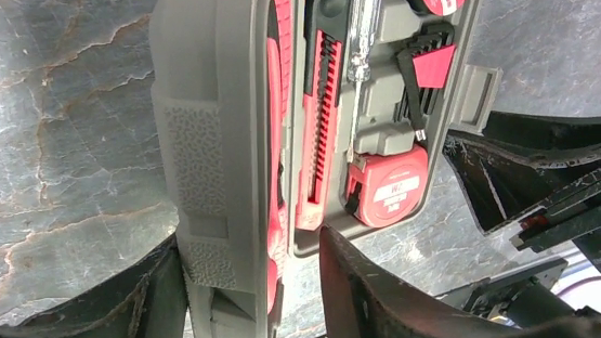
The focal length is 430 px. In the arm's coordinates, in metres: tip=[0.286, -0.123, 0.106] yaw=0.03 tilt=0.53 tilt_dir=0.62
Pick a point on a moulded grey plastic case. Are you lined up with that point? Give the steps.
Moulded grey plastic case: pixel (209, 17)
Spot straight below the gripper: (174, 131)
Offset right in the picture ≈ -0.018 m, ignoring height (the point only appears right of the landing spot because of the viewpoint)
Offset up in the picture ≈ 0.080 m
Picture right, in the arm's axes = (cos(yaw), sin(yaw)) = (cos(0.03), sin(0.03)) = (1.000, 0.030)
Picture up, in the arm's axes = (-sin(yaw), cos(yaw)) = (-0.030, 1.000)
Move = offset right × picture right + offset up × picture up = -0.018 × (1.000, 0.030) + 0.080 × (-0.030, 1.000) = (-0.020, 0.079) m
New position = tip + move = (0.286, -0.123) + (-0.020, 0.079) = (0.266, -0.044) m
Distance to move = √((-0.020)² + 0.079²) = 0.081 m
Lined up (within 0.02 m)? 0.081 ≥ 0.02, so no
